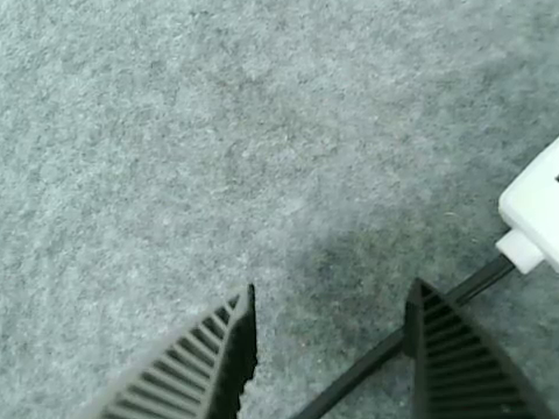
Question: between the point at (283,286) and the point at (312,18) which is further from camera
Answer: The point at (312,18) is farther.

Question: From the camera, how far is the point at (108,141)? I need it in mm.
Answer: The point at (108,141) sits about 225 millimetres away.

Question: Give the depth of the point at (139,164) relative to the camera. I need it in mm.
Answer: Estimated at 214 millimetres.

